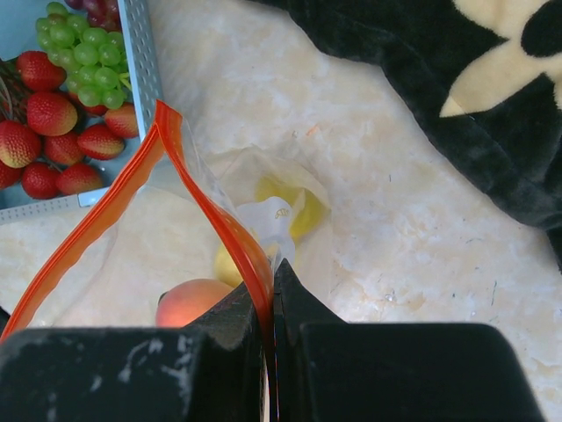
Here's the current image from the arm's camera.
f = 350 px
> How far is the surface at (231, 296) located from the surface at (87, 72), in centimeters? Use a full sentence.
The straight-line distance between the surface at (231, 296) and the surface at (87, 72) is 29.4 centimeters.
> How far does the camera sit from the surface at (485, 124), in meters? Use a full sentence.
The surface at (485, 124) sits 0.269 meters from the camera.
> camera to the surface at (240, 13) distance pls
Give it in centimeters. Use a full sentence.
The depth of the surface at (240, 13) is 35.6 centimeters.
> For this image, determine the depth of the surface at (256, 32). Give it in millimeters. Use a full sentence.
The camera sees the surface at (256, 32) at a depth of 355 millimeters.
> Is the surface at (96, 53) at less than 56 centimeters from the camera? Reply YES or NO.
YES
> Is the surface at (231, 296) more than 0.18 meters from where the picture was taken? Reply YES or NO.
NO
